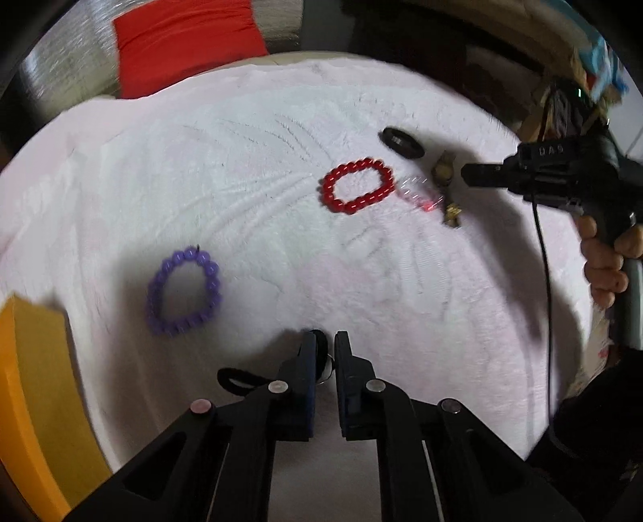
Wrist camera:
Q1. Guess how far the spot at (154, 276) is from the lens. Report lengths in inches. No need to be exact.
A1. 6in

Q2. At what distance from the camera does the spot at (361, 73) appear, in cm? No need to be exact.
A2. 31cm

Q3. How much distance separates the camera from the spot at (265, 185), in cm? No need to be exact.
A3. 18cm

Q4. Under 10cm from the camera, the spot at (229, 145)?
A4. No

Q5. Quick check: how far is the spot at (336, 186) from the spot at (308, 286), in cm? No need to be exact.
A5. 8cm

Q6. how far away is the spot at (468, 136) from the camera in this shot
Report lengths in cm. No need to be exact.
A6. 26cm

